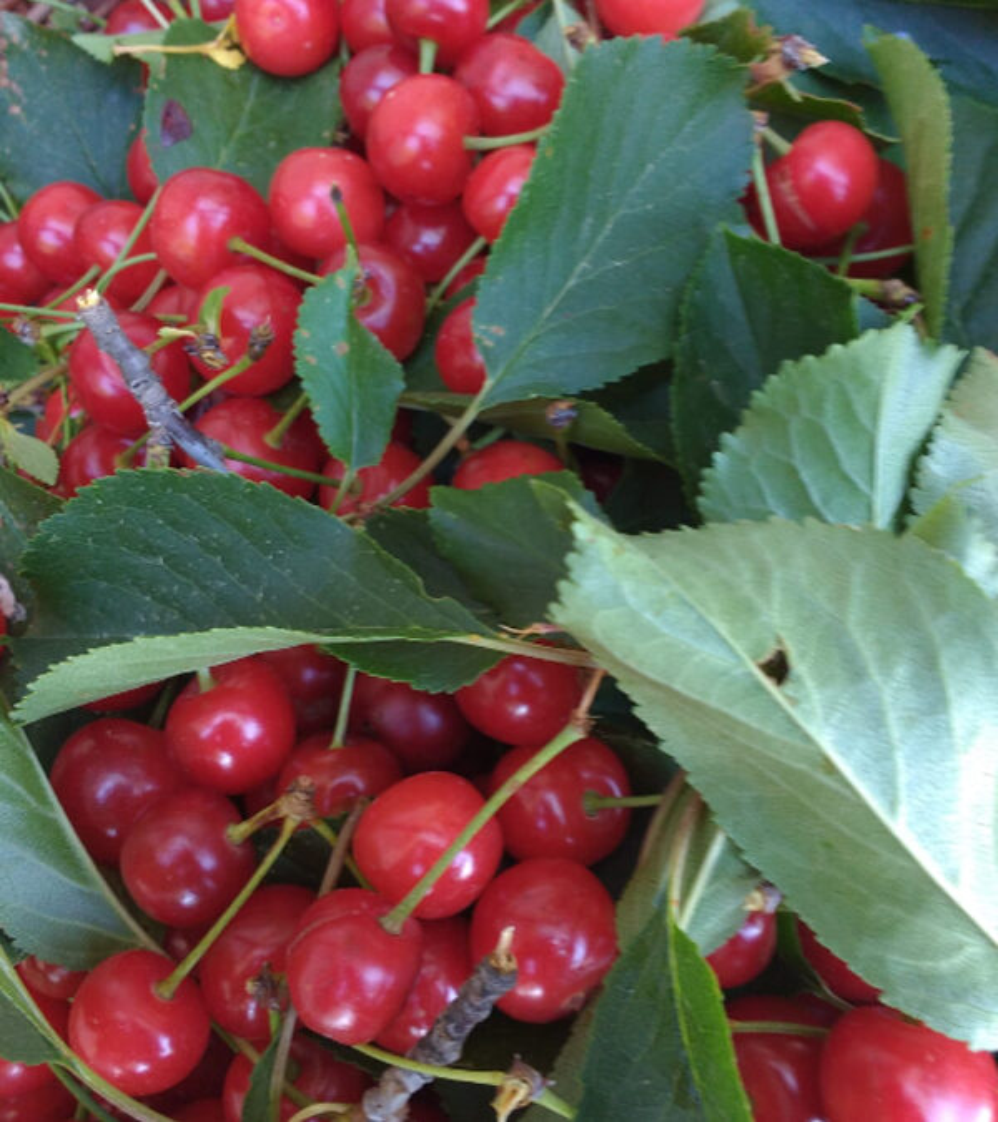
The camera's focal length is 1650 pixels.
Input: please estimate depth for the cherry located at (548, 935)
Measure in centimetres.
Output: 20.7 centimeters
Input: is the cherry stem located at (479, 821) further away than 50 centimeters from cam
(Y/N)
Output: N
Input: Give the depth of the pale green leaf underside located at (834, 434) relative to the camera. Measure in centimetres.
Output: 20.3 centimeters
